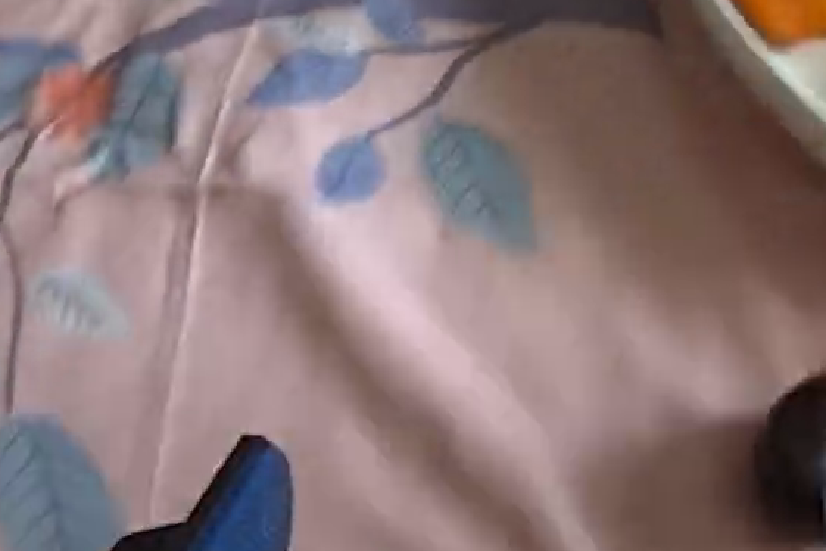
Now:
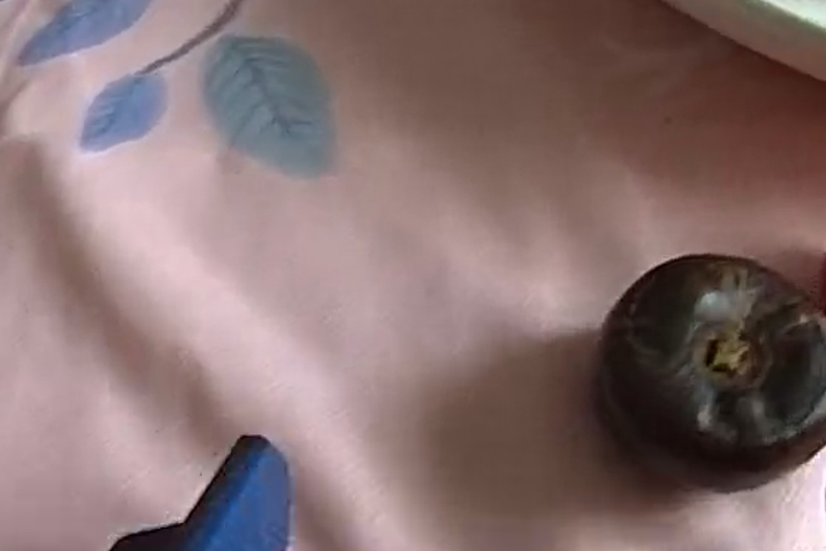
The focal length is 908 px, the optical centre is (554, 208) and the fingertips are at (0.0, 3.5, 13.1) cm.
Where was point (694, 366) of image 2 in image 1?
out of view
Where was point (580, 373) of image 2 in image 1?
[742, 453]
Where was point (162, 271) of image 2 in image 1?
[400, 326]
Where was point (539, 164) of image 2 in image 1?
[703, 274]
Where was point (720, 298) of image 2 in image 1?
out of view
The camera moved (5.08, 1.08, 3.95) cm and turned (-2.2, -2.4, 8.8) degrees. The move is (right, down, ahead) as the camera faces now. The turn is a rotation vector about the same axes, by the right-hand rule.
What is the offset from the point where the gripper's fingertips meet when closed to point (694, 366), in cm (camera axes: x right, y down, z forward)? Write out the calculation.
In image 1: out of view, so can't triangulate
Depth by eye ≈ 13.5 cm
Right of the camera = (x − centre x) × depth ÷ focal length = (694 − 554) × 13.5 ÷ 908 = 2.1 cm
Down from the camera = (y − centre y) × depth ÷ focal length = (366 − 208) × 13.5 ÷ 908 = 2.3 cm
From the fingertips = (right, down, depth) − fingertips = (2.1, 2.3, 13.5) − (0.0, 3.5, 13.1) = (2.1, -1.2, 0.4) cm
Between the fingers? maybe
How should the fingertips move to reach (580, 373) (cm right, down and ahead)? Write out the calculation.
In image 1: (742, 453)
Lens distortion: small
Corrected for the turn = (742, 453) rotated by (2.2, 2.4, -8.8) degrees = (813, 384)
Disparity in x = 813 − 580 = 233 px
Pixels from centre = 813 − 554 = 259 px
Depth = (focal length × move right − pixels from centre × move ahead) ÷ disparity = (908 × 5.08 − 259 × 3.95) ÷ 233 = (4612.64 − 1023.05) ÷ 233 = 3589.59 ÷ 233 = 15.4 cm
Right of the camera = (x − centre x) × depth ÷ focal length = (580 − 554) × 15.4 ÷ 908 = 0.4 cm
Down from the camera = (y − centre y) × depth ÷ focal length = (373 − 208) × 15.4 ÷ 908 = 2.8 cm
From the fingertips = (right, down, depth) − fingertips = (0.4, 2.8, 15.4) − (0.0, 3.5, 13.1) = (0.4, -0.7, 2.3) cm
Between the fingers? no
